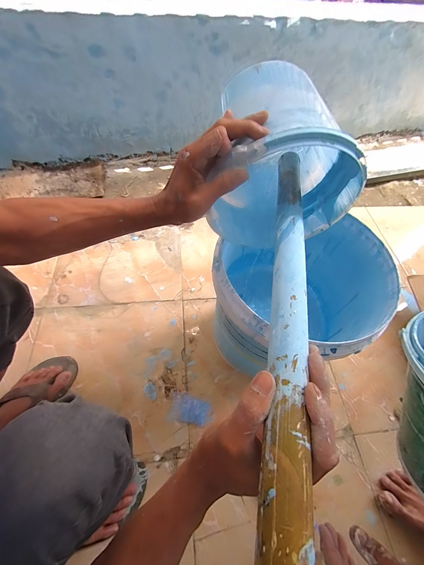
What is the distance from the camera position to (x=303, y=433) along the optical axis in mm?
164

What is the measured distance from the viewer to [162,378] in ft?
2.083

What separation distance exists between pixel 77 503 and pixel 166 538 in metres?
0.088

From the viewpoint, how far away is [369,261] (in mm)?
466

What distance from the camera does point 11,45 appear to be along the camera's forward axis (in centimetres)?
71.3

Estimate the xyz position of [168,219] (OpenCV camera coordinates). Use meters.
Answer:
(-0.058, -0.083, 0.320)

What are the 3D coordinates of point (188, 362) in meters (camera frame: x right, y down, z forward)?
(-0.064, 0.218, 0.657)

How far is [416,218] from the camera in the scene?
1008 mm

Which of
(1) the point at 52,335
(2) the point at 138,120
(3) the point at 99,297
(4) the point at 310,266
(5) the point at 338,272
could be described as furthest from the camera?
(2) the point at 138,120

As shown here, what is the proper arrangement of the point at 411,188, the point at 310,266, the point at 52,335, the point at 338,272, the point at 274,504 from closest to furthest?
the point at 274,504 → the point at 338,272 → the point at 310,266 → the point at 52,335 → the point at 411,188

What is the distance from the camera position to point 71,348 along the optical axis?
65.3 centimetres

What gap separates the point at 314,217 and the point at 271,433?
1.147 feet

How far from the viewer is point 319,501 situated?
1.704 ft

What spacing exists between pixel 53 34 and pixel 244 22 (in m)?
0.608

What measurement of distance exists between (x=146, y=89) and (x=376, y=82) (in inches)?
40.19

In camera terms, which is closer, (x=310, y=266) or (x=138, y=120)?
(x=310, y=266)

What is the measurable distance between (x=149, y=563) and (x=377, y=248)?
21.08 inches

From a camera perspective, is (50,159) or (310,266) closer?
(310,266)

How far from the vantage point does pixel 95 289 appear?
752 mm

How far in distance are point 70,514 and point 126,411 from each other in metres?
0.406

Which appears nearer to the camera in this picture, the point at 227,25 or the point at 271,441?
the point at 271,441

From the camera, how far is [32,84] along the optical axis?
809 millimetres

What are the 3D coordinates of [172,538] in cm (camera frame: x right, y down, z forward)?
(-3.6, 23.4, 22.1)
